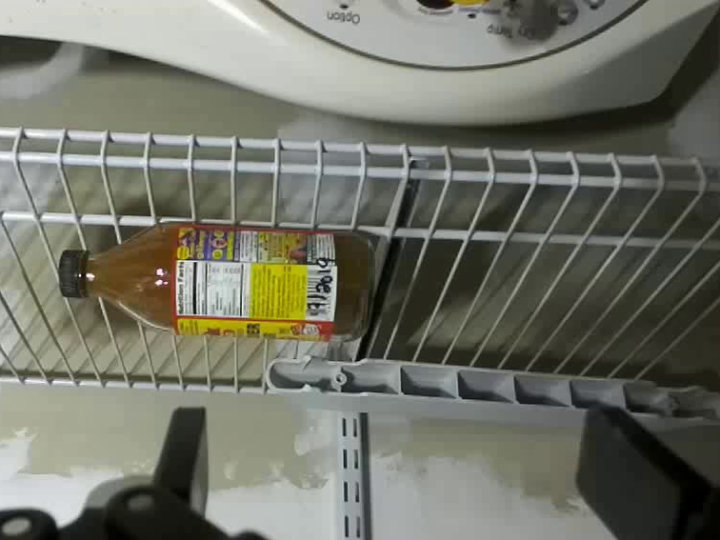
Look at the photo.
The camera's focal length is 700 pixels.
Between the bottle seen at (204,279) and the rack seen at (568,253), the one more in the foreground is the bottle.
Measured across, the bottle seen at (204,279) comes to 7 centimetres.
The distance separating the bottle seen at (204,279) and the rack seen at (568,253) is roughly 25 centimetres.
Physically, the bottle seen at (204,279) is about 19 centimetres in length.
